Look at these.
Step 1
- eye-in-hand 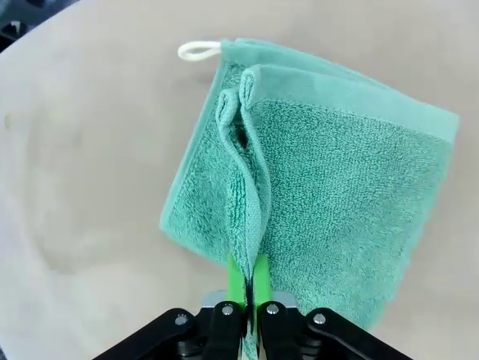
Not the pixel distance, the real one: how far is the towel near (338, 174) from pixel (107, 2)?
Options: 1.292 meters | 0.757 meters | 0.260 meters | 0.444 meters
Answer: 0.260 meters
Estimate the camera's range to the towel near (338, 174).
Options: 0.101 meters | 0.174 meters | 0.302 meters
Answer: 0.174 meters
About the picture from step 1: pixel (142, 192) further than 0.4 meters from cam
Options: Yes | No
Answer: No
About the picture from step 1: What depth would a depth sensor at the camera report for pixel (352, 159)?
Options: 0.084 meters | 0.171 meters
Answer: 0.171 meters
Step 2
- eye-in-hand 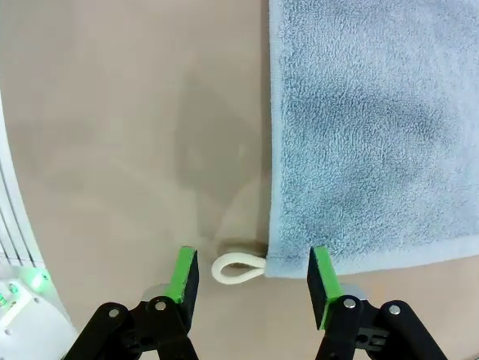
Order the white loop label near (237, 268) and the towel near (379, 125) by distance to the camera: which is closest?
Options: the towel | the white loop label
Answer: the towel
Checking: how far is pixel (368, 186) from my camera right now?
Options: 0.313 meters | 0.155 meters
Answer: 0.155 meters
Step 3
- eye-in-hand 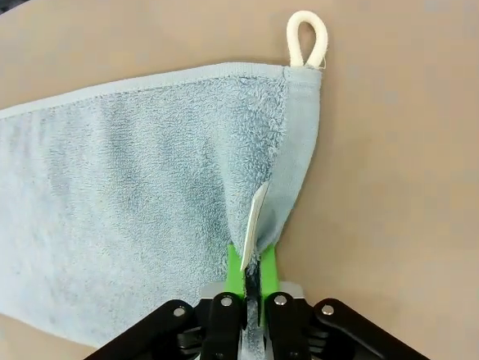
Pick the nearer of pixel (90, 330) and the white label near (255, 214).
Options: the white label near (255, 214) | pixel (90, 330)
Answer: the white label near (255, 214)
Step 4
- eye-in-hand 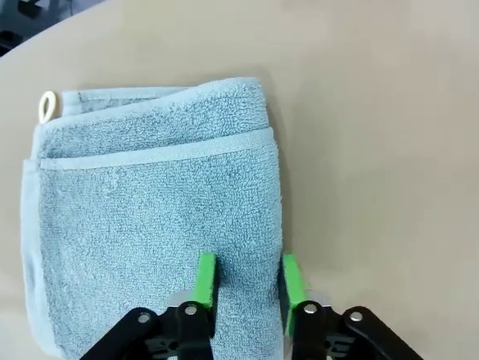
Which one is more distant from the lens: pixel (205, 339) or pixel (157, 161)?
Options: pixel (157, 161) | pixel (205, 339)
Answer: pixel (157, 161)
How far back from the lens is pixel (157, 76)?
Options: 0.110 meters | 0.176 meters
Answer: 0.176 meters
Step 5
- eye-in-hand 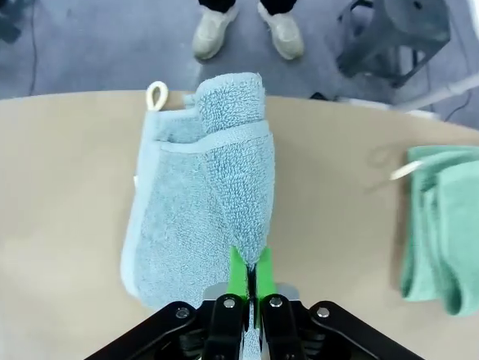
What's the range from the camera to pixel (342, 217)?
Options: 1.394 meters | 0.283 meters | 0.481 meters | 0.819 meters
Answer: 0.283 meters
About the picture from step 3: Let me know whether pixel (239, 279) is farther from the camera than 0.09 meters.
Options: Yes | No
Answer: Yes
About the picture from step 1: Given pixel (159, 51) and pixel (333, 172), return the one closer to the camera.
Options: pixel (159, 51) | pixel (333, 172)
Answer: pixel (333, 172)
